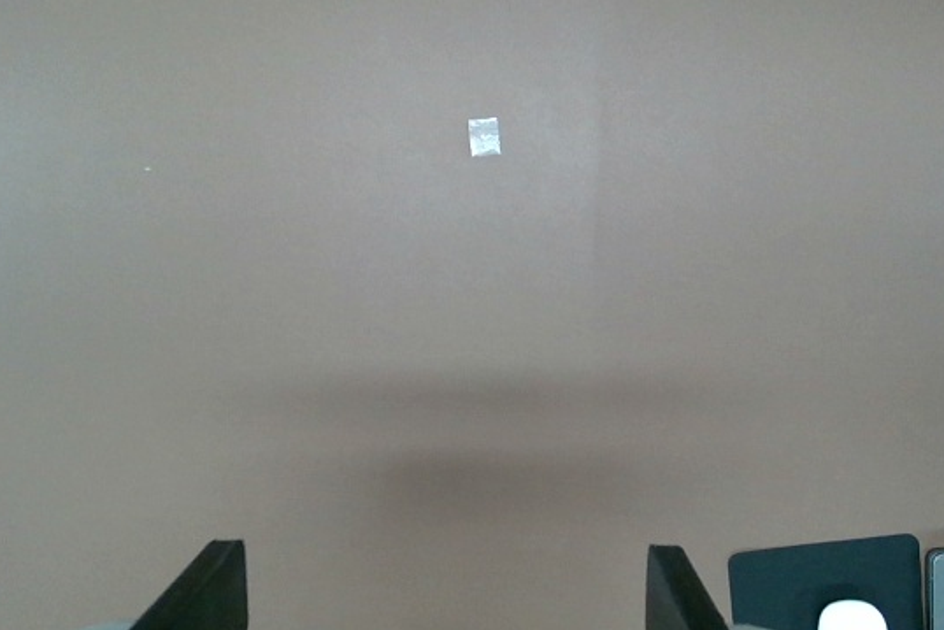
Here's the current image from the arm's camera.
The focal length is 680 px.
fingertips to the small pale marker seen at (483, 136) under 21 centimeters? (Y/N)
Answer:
N
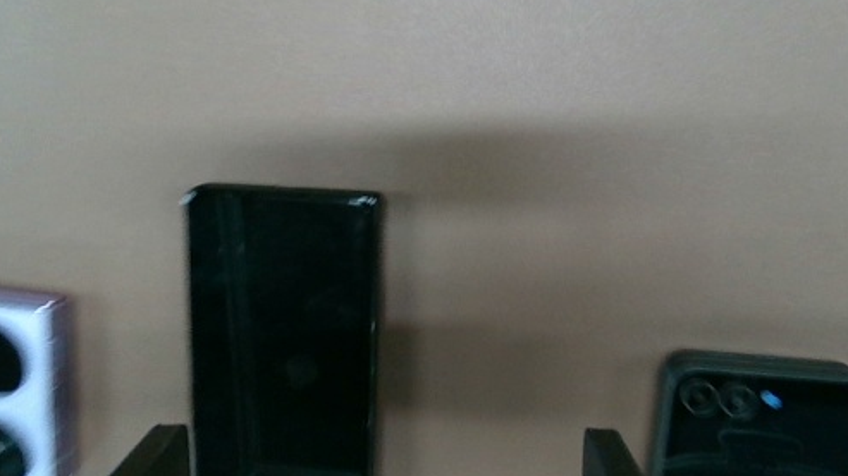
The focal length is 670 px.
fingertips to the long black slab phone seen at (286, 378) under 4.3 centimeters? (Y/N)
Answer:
N
